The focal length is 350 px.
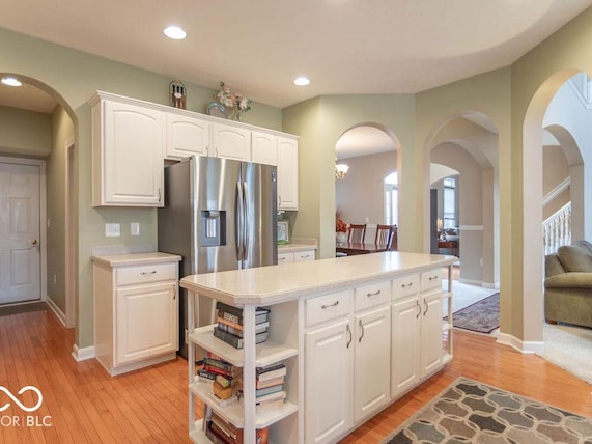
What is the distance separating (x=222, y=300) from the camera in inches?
61.0

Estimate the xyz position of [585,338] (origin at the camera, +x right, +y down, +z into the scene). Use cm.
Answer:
(289, 117, 360)

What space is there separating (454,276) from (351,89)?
5.00 meters

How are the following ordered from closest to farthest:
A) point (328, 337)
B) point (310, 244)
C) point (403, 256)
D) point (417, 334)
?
1. point (328, 337)
2. point (417, 334)
3. point (403, 256)
4. point (310, 244)

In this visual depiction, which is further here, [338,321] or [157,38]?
[157,38]

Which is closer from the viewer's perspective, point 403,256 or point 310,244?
point 403,256

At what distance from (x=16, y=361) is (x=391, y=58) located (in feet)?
13.9

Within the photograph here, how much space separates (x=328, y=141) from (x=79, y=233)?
2.76m

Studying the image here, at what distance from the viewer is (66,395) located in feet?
7.92

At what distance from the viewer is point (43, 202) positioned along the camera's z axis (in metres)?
4.83

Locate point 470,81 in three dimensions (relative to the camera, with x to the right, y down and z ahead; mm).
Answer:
(1823, -1472, 3746)

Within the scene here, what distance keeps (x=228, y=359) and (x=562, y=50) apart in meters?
3.28

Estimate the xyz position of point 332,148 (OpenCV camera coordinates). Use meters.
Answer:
(0.43, -0.87, 4.22)

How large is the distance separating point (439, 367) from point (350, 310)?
1.27 metres

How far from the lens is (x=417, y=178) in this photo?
4228 millimetres

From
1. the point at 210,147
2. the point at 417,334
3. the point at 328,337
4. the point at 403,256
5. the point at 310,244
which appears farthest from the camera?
the point at 310,244

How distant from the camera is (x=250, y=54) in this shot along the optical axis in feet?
10.3

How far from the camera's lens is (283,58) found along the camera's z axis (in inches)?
127

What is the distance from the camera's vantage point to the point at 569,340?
3.56m

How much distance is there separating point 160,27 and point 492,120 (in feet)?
10.5

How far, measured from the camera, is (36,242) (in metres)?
4.79

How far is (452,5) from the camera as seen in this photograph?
2456 millimetres

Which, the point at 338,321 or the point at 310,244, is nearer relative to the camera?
the point at 338,321
